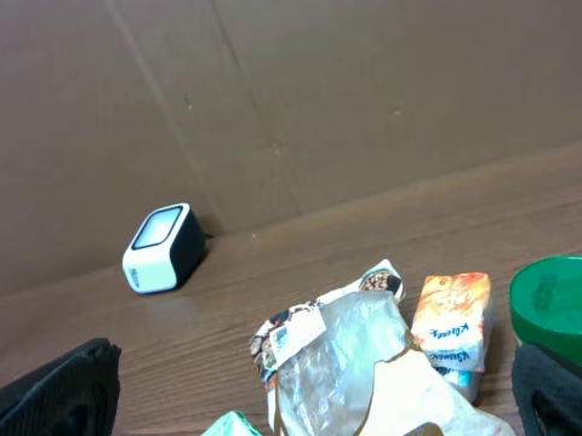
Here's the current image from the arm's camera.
What is the Euclidean distance from the gripper fingertips to the jar at [577, 297] (mm)? Tell me briefly. 173 mm from the fingertips.
